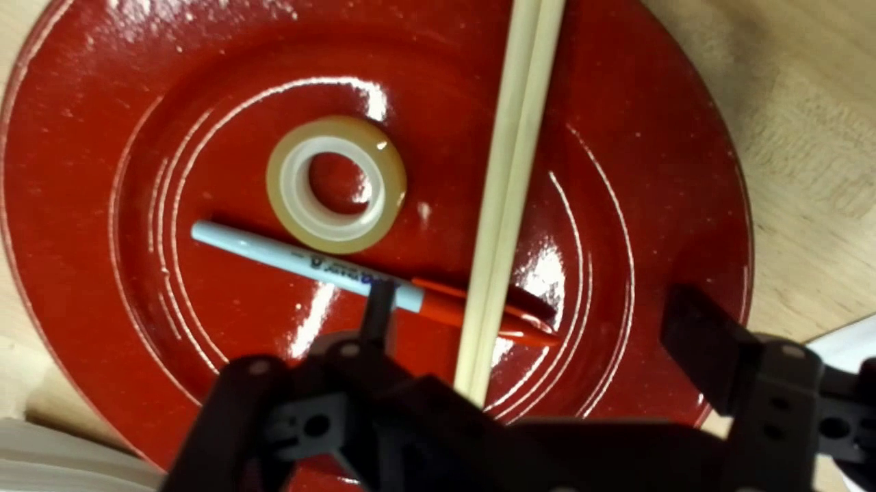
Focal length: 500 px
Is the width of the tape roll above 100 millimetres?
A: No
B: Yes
A

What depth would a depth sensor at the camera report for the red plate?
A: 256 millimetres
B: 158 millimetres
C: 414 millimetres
B

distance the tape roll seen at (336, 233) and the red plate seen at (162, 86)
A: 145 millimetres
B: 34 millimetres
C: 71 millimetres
C

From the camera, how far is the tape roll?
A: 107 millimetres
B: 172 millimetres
B

